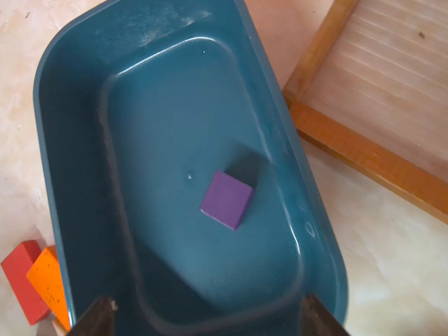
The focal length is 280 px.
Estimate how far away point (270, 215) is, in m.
0.215
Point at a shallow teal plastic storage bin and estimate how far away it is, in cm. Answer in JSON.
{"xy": [160, 107], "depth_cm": 25.1}
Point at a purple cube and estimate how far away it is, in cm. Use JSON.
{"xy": [228, 195], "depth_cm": 19.4}
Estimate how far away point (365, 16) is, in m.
0.223
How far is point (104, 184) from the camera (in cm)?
24.1
